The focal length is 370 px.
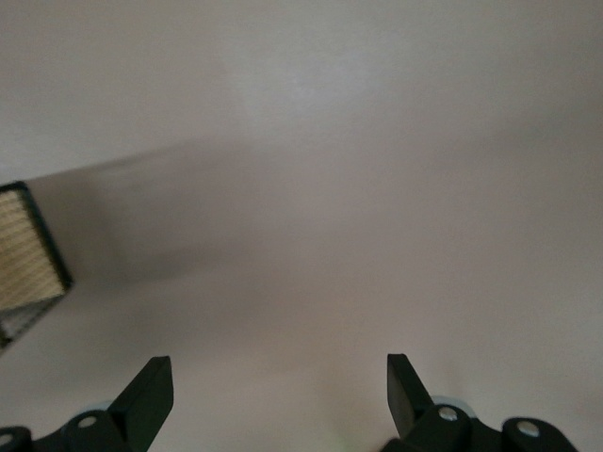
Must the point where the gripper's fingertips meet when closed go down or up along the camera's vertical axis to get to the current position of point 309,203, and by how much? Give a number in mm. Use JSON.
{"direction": "up", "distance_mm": 94}

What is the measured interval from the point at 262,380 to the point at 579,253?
589 millimetres

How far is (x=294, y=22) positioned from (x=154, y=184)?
282 mm

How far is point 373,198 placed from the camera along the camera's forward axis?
1.791 feet

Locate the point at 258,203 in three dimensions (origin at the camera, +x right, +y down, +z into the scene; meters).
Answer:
(-0.065, -0.034, 0.524)

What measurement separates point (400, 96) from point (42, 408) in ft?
2.365

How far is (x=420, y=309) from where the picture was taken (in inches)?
24.17

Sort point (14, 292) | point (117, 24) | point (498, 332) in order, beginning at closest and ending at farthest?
point (117, 24) → point (14, 292) → point (498, 332)

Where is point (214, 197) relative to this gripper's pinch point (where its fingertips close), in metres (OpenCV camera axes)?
(-0.115, -0.102, 0.349)

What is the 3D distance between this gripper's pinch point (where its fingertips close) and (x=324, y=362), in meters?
0.486

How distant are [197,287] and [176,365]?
141 mm

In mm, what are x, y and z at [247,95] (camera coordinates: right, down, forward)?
(-75, -175, 481)

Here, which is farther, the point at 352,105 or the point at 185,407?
the point at 185,407

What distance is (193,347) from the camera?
575 millimetres

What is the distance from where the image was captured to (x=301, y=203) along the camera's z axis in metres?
0.533

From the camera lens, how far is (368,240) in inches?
22.20

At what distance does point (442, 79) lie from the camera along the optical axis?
1.672ft

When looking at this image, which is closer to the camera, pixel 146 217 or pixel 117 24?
pixel 117 24

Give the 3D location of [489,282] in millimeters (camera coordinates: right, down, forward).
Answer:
(316, 95, 618)

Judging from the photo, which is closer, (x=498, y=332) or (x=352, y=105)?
(x=352, y=105)

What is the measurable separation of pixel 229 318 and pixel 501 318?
18.69 inches

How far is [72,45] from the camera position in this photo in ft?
1.431

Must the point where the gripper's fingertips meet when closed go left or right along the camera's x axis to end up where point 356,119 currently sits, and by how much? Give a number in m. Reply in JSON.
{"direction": "right", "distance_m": 0.084}

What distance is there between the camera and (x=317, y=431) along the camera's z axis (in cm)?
65.9

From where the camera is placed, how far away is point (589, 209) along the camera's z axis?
60.4cm

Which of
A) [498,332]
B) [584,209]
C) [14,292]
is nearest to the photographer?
[14,292]

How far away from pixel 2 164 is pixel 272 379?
497mm
